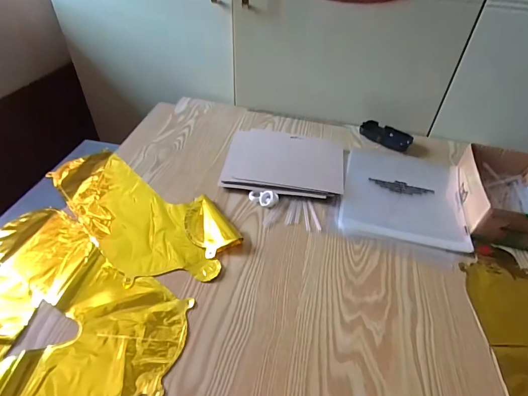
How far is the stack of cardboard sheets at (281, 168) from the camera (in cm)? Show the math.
Endpoints: (227, 156), (343, 170)
Physical size ≈ 22.4 cm
Size in the image = √((343 - 227)² + (170 - 156)²) = 117 px
Focal length ≈ 340 px
Distance from the camera = focal length · physical size / size in the image = 340 · 22.4 / 117 = 65.1 cm
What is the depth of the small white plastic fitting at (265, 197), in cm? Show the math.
Endpoints: (248, 198), (279, 198)
Physical size ≈ 5.2 cm
Size in the image = 279 - 248 = 31 px
Distance from the camera = focal length · physical size / size in the image = 340 · 5.2 / 31 = 57.0 cm
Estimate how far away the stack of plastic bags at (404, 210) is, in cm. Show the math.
Endpoints: (337, 219), (472, 243)
Physical size ≈ 25.2 cm
Size in the image = √((472 - 337)² + (243 - 219)²) = 137 px
Distance from the camera = focal length · physical size / size in the image = 340 · 25.2 / 137 = 62.5 cm
